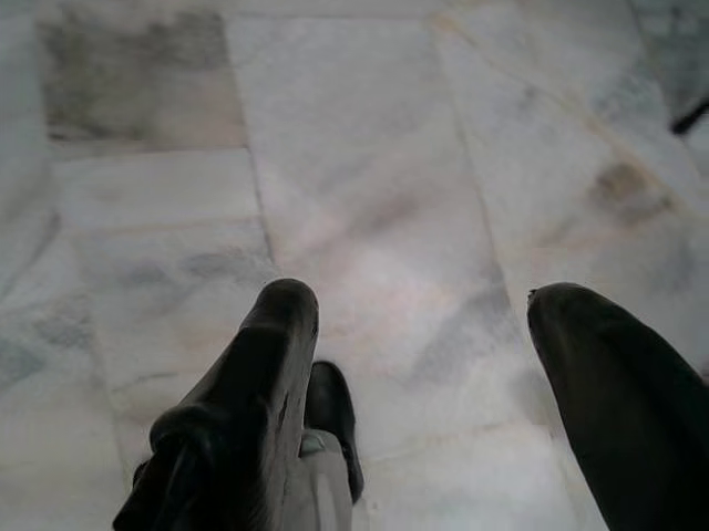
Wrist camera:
depth at point (294, 120): 68.5 centimeters
true distance point (526, 453) to point (554, 294): 60.7 centimeters
point (79, 416) distance to camera: 62.5 centimeters
depth reading for point (328, 170): 66.8 centimeters
